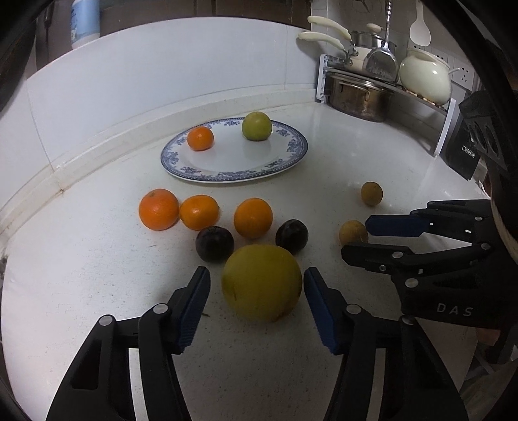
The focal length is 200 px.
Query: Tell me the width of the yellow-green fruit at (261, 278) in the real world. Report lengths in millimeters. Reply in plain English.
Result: Approximately 45 millimetres.
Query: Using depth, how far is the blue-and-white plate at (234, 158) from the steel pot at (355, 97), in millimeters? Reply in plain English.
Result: The distance is about 408 millimetres.
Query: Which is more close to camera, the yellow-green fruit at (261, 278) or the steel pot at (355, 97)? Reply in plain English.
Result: The yellow-green fruit is in front.
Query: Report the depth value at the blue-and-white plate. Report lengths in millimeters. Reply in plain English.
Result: 259 millimetres, roughly.
